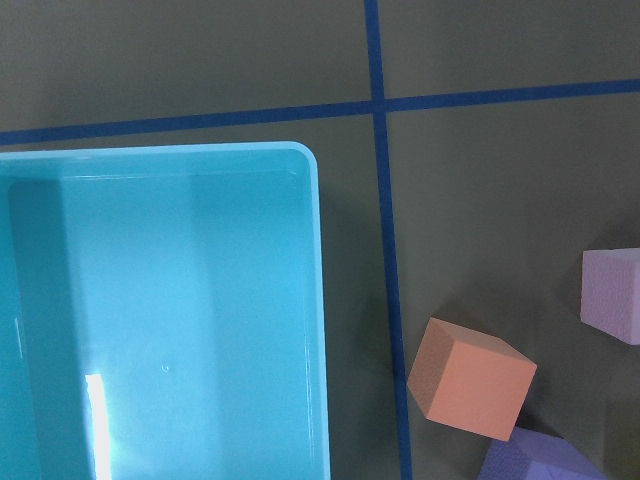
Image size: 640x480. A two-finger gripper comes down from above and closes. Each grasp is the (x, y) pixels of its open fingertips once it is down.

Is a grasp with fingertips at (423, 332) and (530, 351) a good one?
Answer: Yes

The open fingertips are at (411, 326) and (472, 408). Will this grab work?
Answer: No

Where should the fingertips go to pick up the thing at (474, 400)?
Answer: [[440, 426], [527, 346]]

